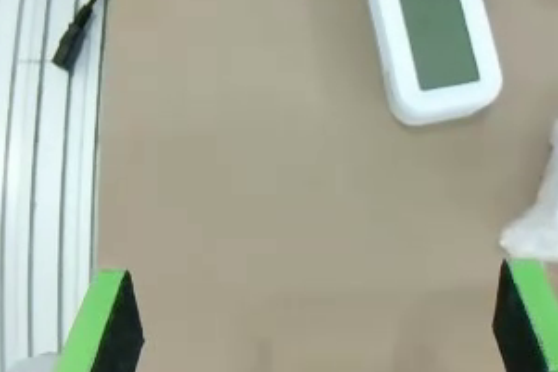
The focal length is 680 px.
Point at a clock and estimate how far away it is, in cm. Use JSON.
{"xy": [429, 15], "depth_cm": 42.5}
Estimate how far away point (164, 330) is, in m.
0.427
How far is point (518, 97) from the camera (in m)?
0.458
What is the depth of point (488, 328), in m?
0.422
